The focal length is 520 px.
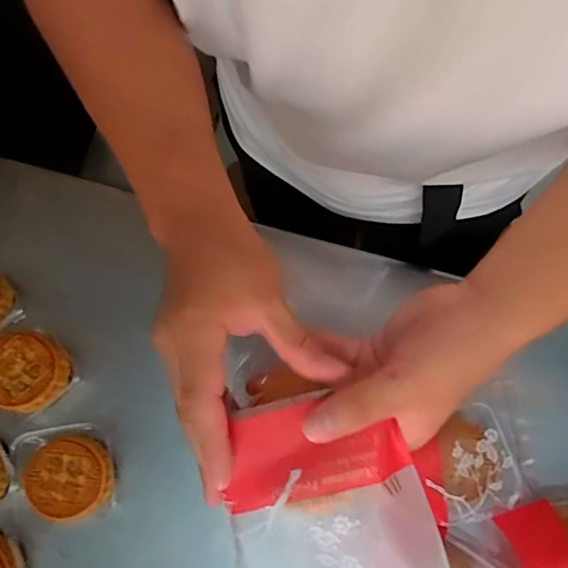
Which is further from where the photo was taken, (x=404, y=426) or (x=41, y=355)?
(x=41, y=355)

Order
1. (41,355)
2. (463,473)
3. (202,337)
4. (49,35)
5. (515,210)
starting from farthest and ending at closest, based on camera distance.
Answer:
(515,210)
(41,355)
(463,473)
(49,35)
(202,337)

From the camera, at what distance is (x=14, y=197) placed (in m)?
0.58

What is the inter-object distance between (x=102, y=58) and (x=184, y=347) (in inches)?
7.23

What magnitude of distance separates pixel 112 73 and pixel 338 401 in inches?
8.99

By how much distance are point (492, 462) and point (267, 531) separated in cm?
23.2

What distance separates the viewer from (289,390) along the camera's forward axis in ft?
0.87

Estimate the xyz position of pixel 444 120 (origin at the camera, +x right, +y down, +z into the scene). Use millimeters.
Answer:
(93, -92, 301)

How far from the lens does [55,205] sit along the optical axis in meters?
0.60

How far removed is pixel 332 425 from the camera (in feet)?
0.77

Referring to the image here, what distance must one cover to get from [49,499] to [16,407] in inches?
3.17

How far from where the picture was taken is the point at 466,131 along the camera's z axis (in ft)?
1.02

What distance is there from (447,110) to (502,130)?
1.59 inches

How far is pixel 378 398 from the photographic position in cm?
23.6

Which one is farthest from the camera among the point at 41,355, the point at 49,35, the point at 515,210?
the point at 515,210

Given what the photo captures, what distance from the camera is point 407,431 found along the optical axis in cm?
25.8

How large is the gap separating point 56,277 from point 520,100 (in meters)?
0.48

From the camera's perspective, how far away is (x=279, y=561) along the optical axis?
251 millimetres

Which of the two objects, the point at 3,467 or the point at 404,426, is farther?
the point at 3,467

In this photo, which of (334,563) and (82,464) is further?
(82,464)

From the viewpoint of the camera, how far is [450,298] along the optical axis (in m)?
0.27

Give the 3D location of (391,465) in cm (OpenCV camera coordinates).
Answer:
(5.6, 9.3, 25.4)

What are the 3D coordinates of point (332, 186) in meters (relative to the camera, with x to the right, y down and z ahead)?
(0.045, -0.085, 0.468)
